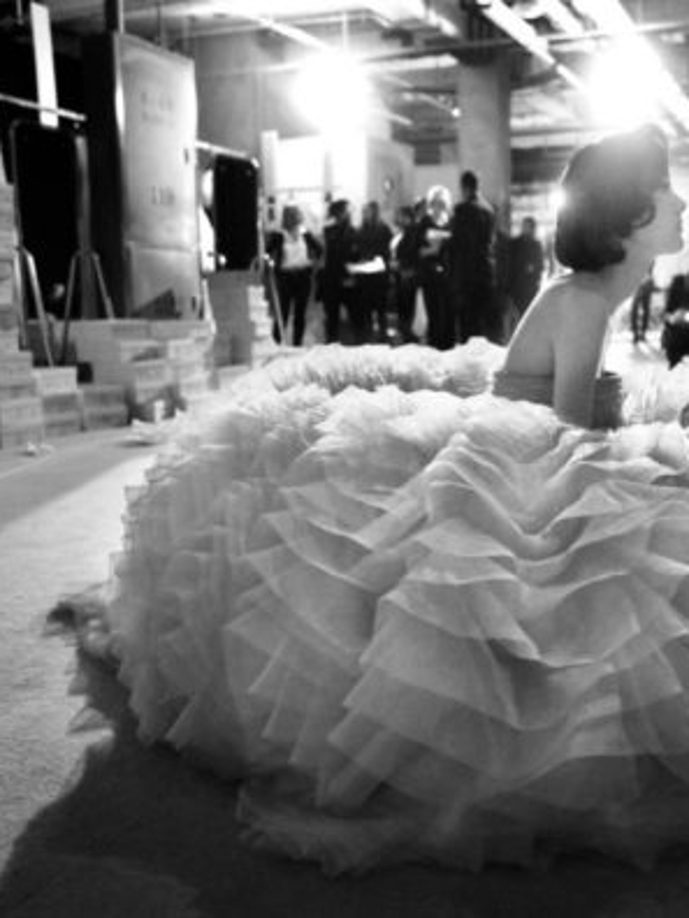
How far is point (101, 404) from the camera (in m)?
5.730
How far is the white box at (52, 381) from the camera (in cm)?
536.7
